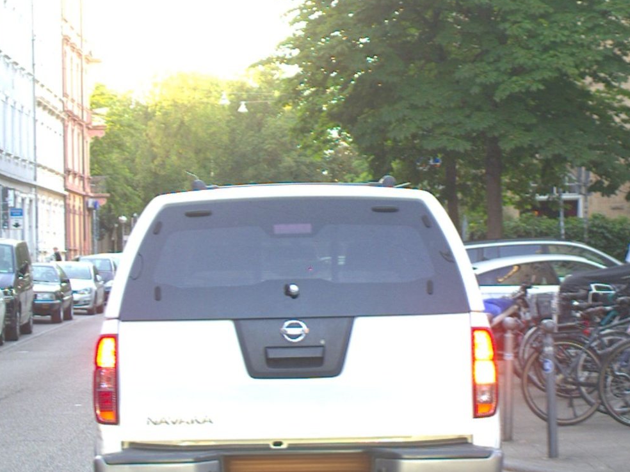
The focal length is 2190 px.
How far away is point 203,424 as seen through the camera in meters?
9.02

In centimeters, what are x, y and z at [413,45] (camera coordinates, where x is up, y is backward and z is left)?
(306, -3544, -158)

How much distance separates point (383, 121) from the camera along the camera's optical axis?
38.6 metres

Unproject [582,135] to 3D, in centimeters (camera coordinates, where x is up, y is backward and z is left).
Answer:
(156, -3461, -421)

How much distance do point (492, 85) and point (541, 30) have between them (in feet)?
4.16

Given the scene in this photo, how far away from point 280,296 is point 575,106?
2625 centimetres

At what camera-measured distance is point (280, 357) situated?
9.04 metres

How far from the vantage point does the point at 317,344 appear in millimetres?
9137

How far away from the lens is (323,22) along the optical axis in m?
35.1

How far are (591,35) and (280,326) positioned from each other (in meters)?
25.5

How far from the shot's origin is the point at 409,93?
3603 cm

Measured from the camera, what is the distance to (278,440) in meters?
9.06

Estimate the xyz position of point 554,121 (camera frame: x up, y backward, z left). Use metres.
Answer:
(1.76, -34.10, -3.70)

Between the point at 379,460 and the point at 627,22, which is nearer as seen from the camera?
the point at 379,460

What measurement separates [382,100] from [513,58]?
3.25 meters

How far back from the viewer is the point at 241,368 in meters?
9.05

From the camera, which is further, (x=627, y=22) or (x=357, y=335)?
(x=627, y=22)

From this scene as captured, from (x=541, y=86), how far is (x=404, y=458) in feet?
81.5

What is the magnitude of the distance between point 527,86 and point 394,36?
7.51 feet

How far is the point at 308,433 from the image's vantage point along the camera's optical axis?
904cm
